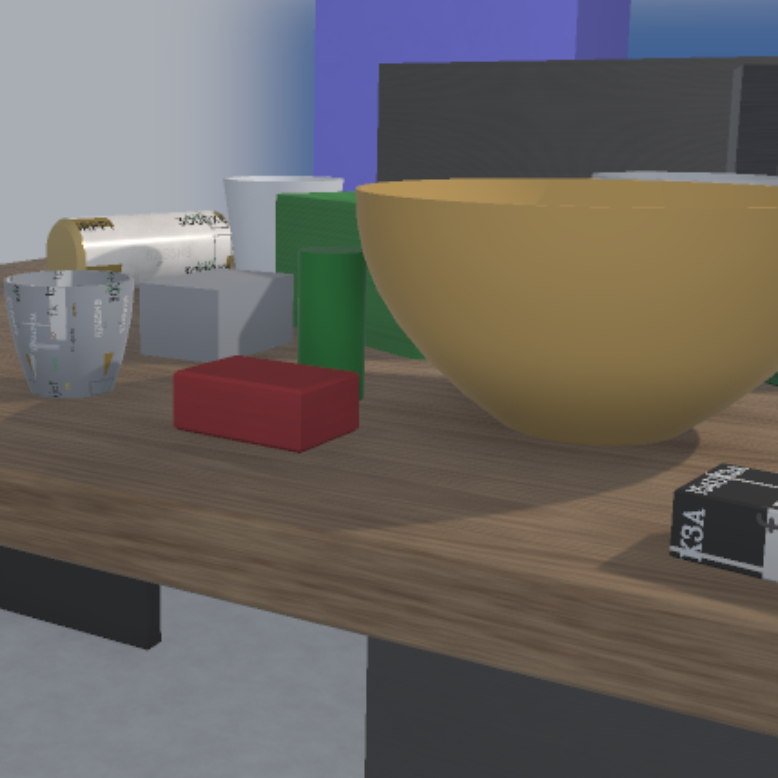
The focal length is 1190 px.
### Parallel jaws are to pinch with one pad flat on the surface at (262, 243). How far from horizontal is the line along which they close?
~8 degrees

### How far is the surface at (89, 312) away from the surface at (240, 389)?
~0.10 m

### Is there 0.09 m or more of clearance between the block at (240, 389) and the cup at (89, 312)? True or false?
false

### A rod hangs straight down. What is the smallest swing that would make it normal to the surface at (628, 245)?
~84 degrees

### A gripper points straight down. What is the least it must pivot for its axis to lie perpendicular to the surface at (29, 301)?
~86 degrees

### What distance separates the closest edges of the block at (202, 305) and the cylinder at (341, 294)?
~0.07 m

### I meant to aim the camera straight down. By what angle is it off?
~77 degrees

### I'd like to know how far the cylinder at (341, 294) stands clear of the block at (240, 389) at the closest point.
~0.03 m

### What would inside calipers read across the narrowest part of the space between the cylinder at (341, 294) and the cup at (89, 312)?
~0.07 m

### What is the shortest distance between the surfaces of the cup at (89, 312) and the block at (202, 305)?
~0.05 m

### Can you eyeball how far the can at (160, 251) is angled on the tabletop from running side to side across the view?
~43 degrees

